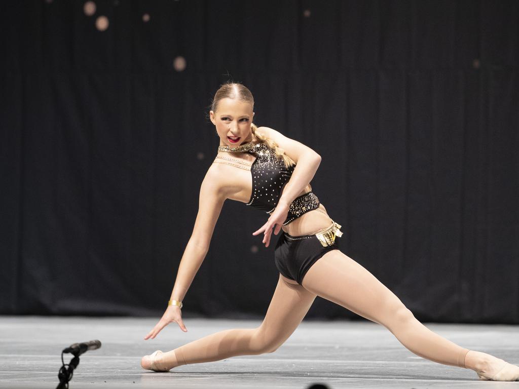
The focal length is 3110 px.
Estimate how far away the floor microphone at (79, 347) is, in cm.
953.7
